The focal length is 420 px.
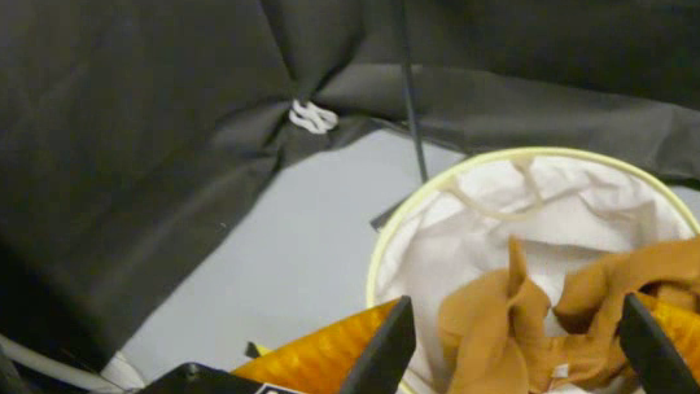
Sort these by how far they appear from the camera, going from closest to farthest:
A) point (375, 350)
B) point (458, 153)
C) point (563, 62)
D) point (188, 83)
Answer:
point (375, 350) < point (563, 62) < point (188, 83) < point (458, 153)

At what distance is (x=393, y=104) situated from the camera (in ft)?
3.53

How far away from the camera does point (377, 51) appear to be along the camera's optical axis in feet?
3.18

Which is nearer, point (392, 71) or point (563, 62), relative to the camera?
point (563, 62)

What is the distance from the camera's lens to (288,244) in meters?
1.12

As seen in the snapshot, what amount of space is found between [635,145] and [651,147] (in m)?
0.04

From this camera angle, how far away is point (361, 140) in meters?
1.21

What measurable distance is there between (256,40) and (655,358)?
97.8cm

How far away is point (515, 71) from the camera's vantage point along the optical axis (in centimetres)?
82.1

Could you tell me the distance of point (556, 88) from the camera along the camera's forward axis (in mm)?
830

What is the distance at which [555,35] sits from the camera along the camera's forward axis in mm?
664

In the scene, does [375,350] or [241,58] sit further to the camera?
[241,58]

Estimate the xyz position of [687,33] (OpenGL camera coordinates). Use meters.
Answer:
(0.574, 0.324, -0.490)

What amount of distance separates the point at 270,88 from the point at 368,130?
1.065ft

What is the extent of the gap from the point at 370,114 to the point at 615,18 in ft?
2.35

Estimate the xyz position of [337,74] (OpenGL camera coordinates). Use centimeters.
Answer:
(-4.4, 34.5, -102.8)

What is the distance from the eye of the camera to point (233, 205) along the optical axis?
1209mm

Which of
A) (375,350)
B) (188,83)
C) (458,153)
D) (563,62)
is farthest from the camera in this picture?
(458,153)

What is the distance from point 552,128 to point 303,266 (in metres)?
0.74

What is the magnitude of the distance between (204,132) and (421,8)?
0.64m

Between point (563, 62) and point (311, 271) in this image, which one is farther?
point (311, 271)

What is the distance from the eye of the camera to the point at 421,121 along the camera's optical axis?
3.521 ft

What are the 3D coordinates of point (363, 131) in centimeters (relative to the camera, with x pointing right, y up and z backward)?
(3.7, 21.1, -118.9)
